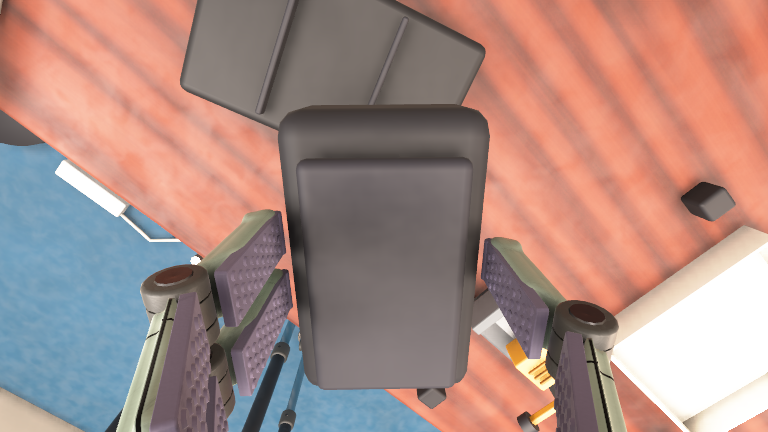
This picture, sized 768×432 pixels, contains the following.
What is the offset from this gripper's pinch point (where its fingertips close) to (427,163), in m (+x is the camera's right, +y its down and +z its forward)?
(0.014, -0.040, -0.017)

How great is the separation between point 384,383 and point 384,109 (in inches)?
4.35

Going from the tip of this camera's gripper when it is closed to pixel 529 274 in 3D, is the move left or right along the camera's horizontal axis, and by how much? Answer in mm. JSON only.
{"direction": "right", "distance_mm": 46}

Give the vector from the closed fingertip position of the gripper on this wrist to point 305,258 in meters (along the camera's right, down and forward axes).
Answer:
(-0.029, -0.007, -0.005)

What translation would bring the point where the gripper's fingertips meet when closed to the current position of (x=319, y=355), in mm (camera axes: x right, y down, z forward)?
(-27, 34, 9)

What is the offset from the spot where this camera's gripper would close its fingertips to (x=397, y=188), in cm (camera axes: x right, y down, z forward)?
(0.4, -3.2, -1.5)

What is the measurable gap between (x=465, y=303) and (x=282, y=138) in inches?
3.89

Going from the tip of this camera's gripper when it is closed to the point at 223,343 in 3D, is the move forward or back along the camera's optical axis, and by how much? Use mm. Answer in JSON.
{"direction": "back", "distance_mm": 27}

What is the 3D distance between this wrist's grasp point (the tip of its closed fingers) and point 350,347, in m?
0.034

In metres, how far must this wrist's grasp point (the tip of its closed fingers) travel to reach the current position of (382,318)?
0.017

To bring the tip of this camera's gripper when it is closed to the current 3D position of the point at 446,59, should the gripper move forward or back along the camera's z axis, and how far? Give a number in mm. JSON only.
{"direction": "forward", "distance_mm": 143}

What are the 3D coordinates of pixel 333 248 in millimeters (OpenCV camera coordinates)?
(-18, 12, 123)

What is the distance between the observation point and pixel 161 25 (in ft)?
1.008

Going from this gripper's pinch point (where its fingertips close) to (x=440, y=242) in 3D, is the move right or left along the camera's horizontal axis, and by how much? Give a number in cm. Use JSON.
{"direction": "right", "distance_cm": 1.9}

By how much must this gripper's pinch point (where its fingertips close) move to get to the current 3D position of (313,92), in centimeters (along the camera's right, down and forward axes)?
(-5.8, -12.3, 15.0)

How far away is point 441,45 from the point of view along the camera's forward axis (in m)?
0.270

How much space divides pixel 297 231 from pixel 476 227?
70 millimetres

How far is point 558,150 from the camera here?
350 millimetres

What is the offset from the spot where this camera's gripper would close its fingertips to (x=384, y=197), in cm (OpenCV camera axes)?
(0.0, -2.9, -1.4)

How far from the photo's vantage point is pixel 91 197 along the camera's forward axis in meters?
1.128
